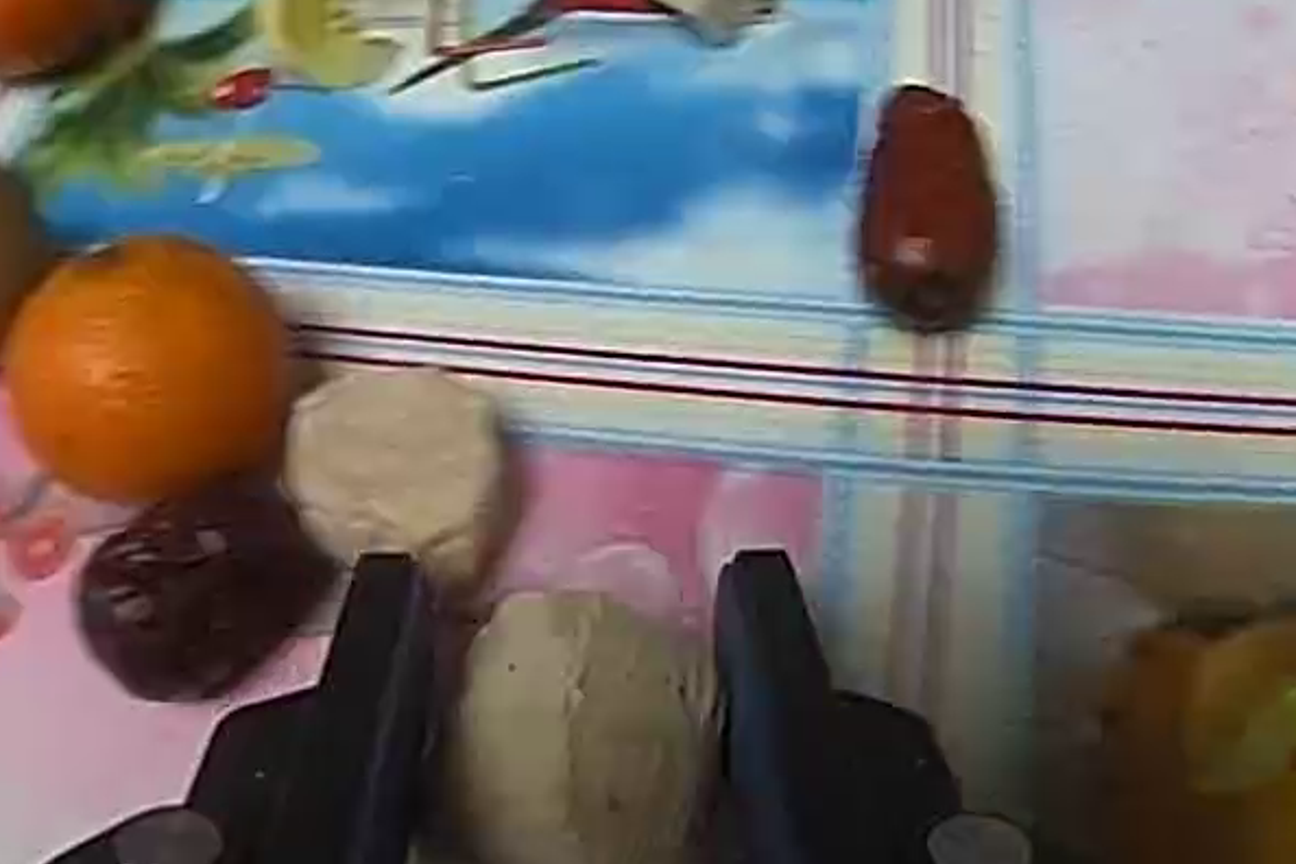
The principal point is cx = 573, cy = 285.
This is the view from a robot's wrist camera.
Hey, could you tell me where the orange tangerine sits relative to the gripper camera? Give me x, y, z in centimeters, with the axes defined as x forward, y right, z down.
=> (13.2, -4.2, 1.0)
